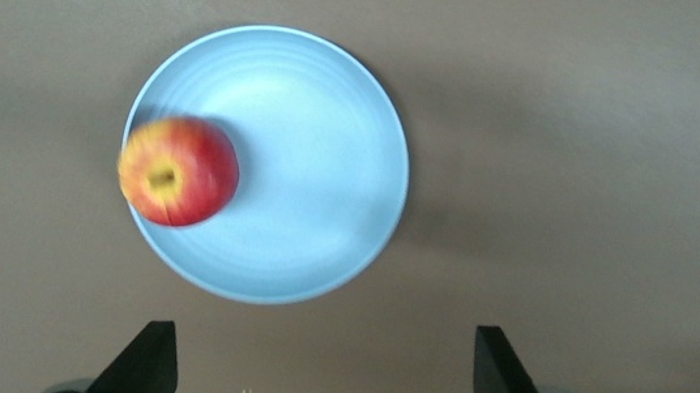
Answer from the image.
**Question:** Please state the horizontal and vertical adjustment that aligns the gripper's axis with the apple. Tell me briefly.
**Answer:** Go 4.1 inches left and 1.7 inches up.

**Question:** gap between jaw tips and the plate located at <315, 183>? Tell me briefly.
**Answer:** 8.5 inches.

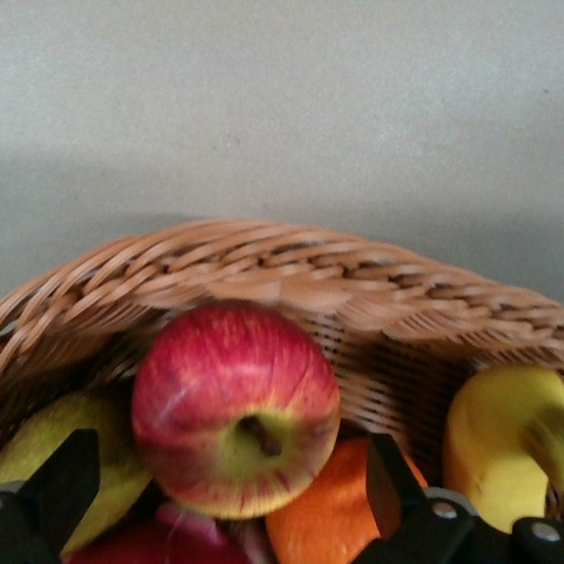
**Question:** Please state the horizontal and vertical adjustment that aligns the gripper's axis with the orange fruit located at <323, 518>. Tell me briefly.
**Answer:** Go 1.3 inches right and 0.7 inches down.

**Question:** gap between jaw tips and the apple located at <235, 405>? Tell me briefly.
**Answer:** 1.7 inches.

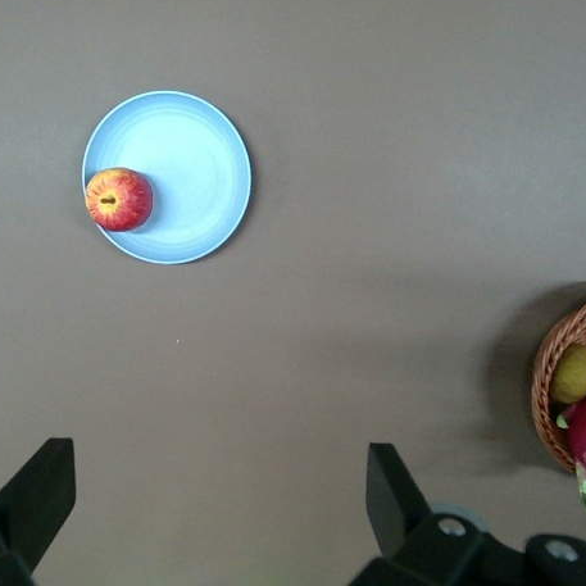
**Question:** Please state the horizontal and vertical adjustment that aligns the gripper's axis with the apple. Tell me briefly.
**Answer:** Go 5.5 inches left and 4.7 inches up.

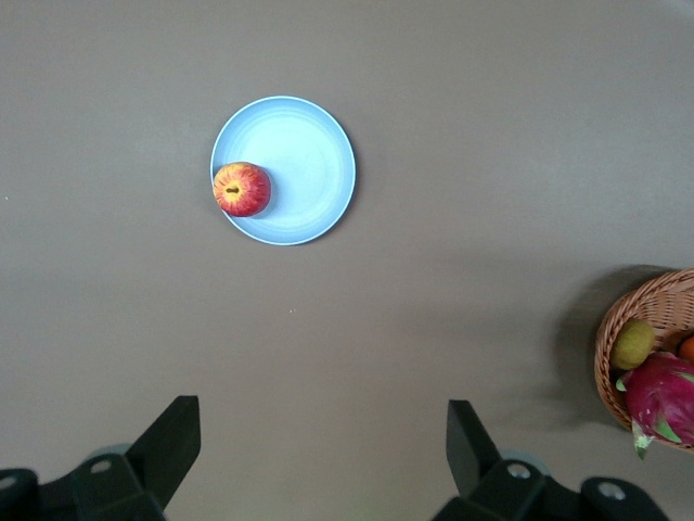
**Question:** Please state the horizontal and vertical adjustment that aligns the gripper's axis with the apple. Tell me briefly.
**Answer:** Go 5.2 inches left and 4.9 inches up.

